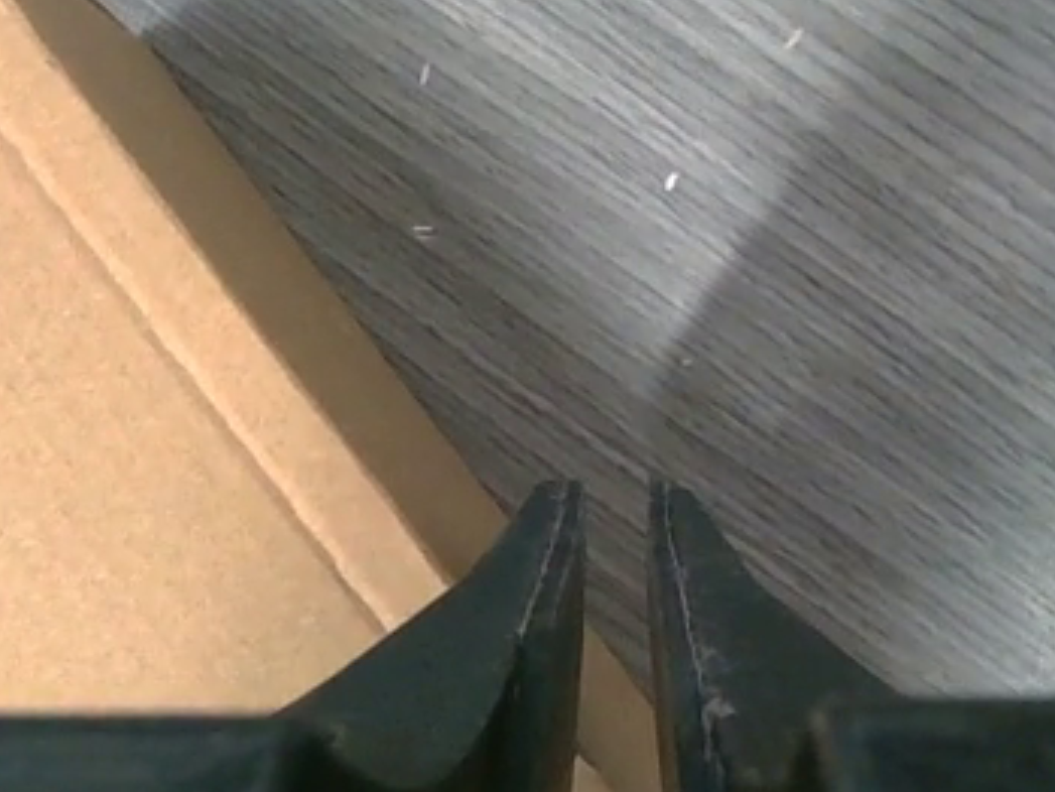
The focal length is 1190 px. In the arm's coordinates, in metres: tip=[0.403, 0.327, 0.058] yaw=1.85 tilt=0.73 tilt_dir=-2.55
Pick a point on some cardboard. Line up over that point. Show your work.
Cardboard: at (37, 433)
Spot straight below the gripper: (679, 423)
Gap right in the picture ≈ -0.064 m
Gap up in the picture ≈ 0.010 m
Picture right, in the arm's axes = (cos(yaw), sin(yaw)) = (cos(1.85), sin(1.85)) = (-0.276, 0.961)
Picture up, in the arm's axes = (-sin(yaw), cos(yaw)) = (-0.961, -0.276)
Move = gap right * picture right + gap up * picture up = -0.064 * (-0.276, 0.961) + 0.010 * (-0.961, -0.276) = (0.008, -0.064) m
Goal = tip + move = (0.403, 0.327) + (0.008, -0.064) = (0.411, 0.263) m
Length of the move = sqrt(0.008^2 + (-0.064)^2) = 0.064 m
Already lined up (within 0.02 m)? 0.064 >= 0.02, so no
